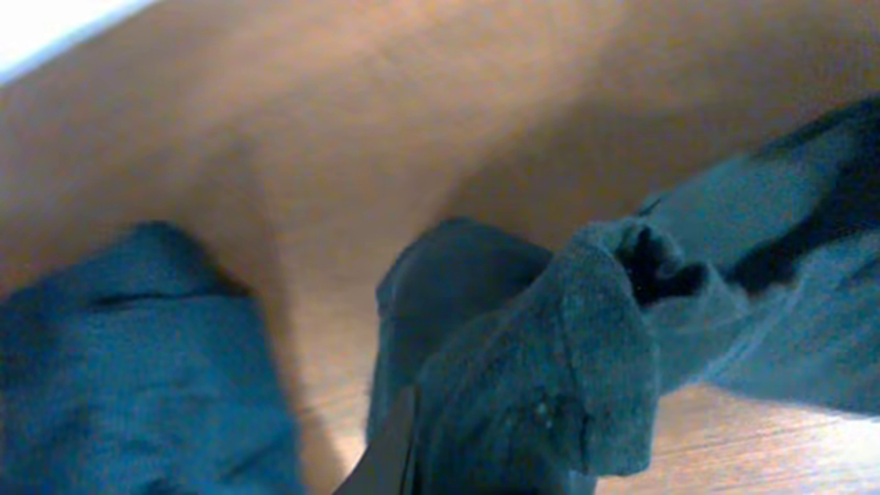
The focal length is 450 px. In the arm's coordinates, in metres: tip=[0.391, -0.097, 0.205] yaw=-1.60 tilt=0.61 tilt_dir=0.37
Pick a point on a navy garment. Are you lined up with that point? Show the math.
Navy garment: at (145, 413)
Where the gripper would land if lowered straight down: (523, 330)
Gap right in the image ≈ -0.276 m
Gap up in the image ≈ -0.067 m
Image right, in the arm's axes = (cos(yaw), sin(yaw)) = (cos(-1.60), sin(-1.60)) = (-0.029, -1.000)
Image up, in the arm's axes = (-sin(yaw), cos(yaw)) = (1.000, -0.029)
Move = gap right × image right + gap up × image up = -0.276 × (-0.029, -1.000) + (-0.067) × (1.000, -0.029) = (-0.059, 0.278) m
Goal = tip + move = (0.391, -0.097) + (-0.059, 0.278) = (0.332, 0.181) m
Distance to move = √((-0.059)² + 0.278²) = 0.284 m
Lined up (within 0.02 m)? 0.284 ≥ 0.02, so no
